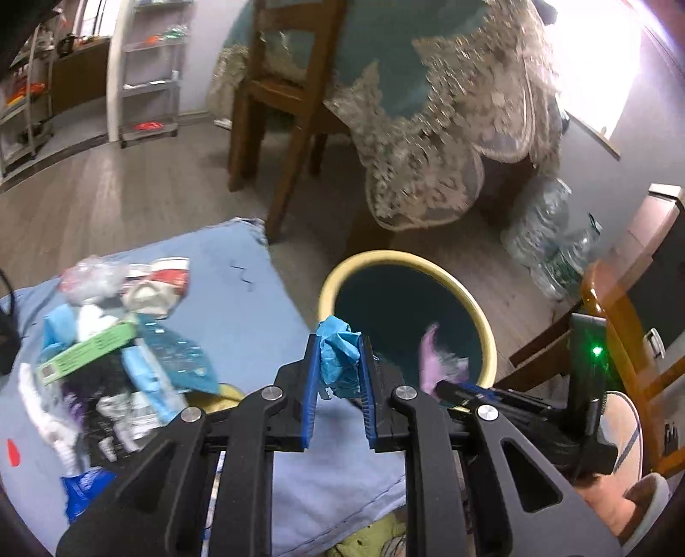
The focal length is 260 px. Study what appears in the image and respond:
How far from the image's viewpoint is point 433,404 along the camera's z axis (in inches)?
2.74

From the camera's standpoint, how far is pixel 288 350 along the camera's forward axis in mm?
279

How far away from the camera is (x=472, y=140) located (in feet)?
0.930

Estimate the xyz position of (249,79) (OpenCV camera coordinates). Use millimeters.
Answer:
(-267, -598, 581)

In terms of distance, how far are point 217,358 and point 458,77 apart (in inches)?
17.27

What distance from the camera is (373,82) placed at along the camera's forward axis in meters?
0.339

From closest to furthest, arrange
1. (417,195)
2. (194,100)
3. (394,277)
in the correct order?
1. (417,195)
2. (394,277)
3. (194,100)

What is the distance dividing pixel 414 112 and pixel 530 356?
73.3cm

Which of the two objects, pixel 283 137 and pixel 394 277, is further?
pixel 283 137

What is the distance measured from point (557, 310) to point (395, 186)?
47.22 inches

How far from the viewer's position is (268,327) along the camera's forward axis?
291 mm

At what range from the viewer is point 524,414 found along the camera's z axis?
132mm

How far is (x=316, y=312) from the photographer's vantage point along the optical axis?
62.1cm

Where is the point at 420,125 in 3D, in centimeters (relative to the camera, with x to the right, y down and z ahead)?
(11.1, -21.3, 30.3)

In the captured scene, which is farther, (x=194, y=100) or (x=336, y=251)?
(x=194, y=100)

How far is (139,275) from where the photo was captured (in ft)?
0.822

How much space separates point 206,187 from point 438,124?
82.6 cm
